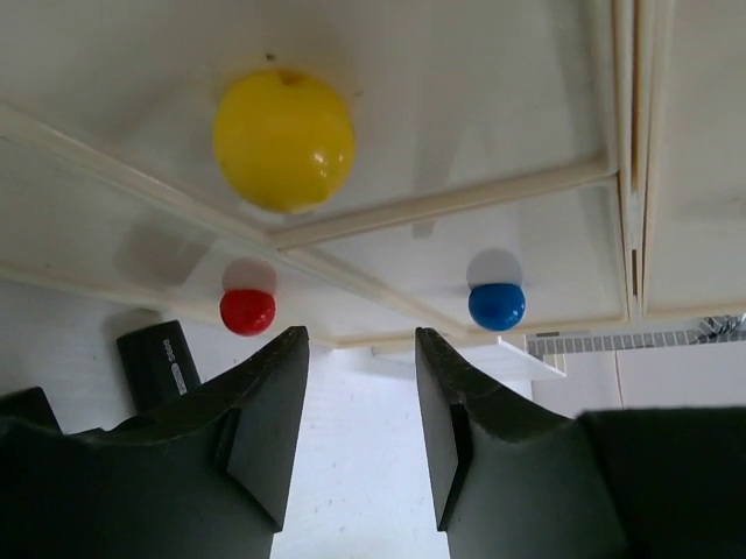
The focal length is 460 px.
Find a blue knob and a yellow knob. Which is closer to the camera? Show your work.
Blue knob: at (495, 303), depth ≈ 15.1 cm
Yellow knob: at (283, 136), depth ≈ 5.8 cm
Comparison: 5.8 < 15.1
Closer: yellow knob
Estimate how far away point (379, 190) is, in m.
0.086
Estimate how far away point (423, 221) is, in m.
0.097
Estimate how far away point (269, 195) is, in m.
0.062
